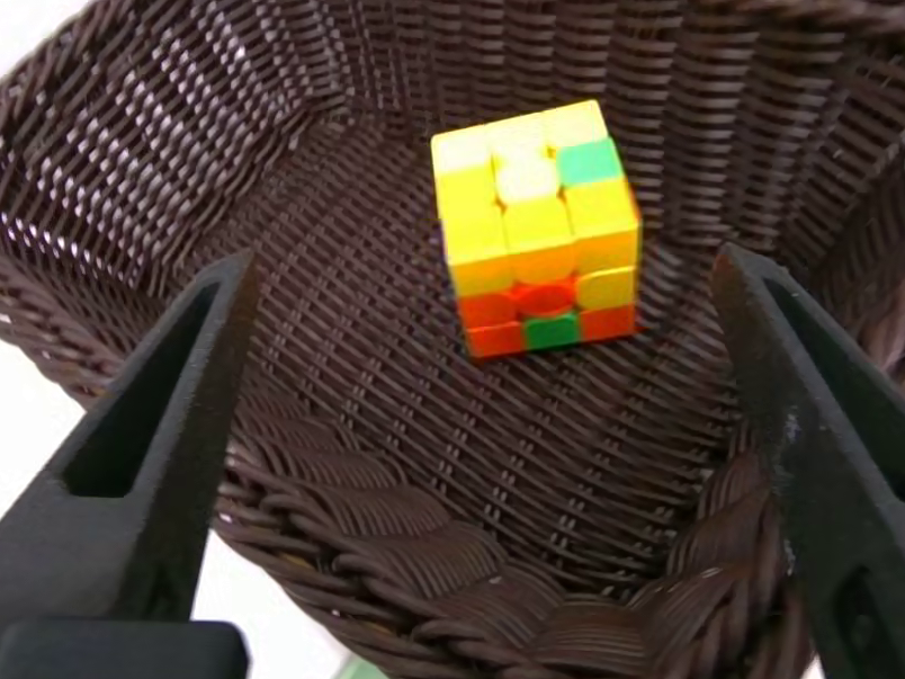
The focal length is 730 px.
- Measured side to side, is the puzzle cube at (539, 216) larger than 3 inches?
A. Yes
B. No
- B. No
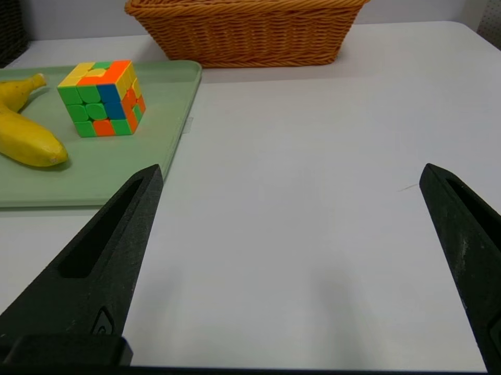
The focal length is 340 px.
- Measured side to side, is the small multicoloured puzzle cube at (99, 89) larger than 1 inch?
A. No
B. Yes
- B. Yes
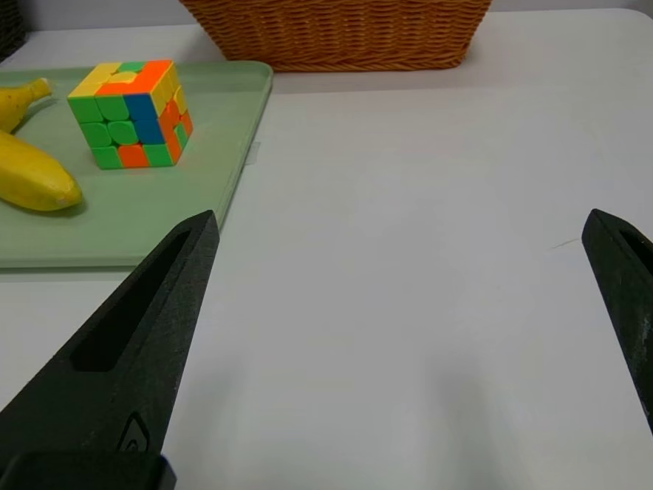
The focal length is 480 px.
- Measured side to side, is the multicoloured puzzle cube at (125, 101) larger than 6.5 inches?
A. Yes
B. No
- B. No
